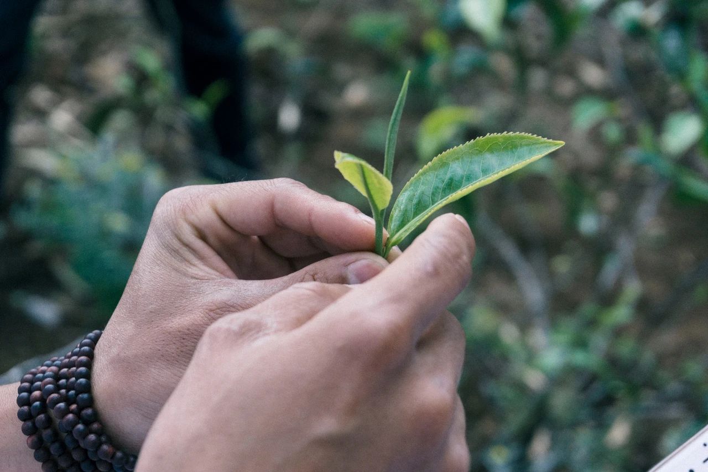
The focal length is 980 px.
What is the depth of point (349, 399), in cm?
32.8
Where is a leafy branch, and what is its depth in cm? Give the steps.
Pixel: (436, 176)
Edge pixels: (366, 197), (561, 141)
Apparent size = sqrt((561 - 366)**2 + (197 - 141)**2) = 203 px
Actual size ~ 7.6 cm
Distance from the camera = focal length * actual size / apparent size = 980 * 7.6 / 203 = 36.7 cm
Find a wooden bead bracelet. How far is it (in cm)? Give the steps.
Pixel: (66, 416)
Edge pixels: (50, 359), (85, 471)
Apparent size = sqrt((85 - 50)**2 + (471 - 359)**2) = 117 px
Actual size ~ 4.9 cm
Distance from the camera = focal length * actual size / apparent size = 980 * 4.9 / 117 = 41.0 cm
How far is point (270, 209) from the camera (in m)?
0.423
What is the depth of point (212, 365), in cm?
33.7
